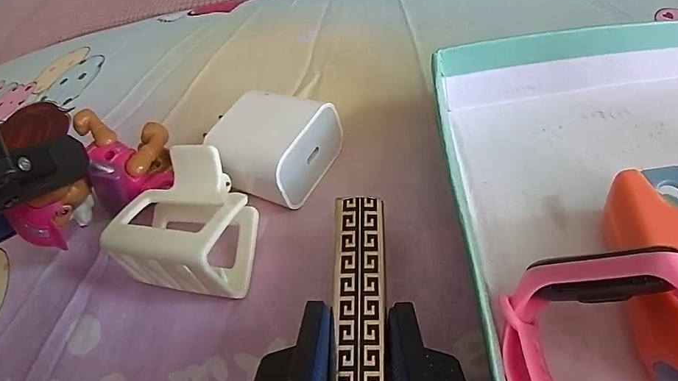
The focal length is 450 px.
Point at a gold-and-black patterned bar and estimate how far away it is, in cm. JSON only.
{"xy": [359, 273], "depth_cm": 12.1}
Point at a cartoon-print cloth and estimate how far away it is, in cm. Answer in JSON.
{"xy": [44, 346], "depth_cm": 15.4}
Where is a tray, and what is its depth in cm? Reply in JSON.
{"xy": [576, 90], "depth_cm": 17.7}
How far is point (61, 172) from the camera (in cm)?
14.0
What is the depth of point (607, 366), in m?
0.11
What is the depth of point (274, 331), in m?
0.14
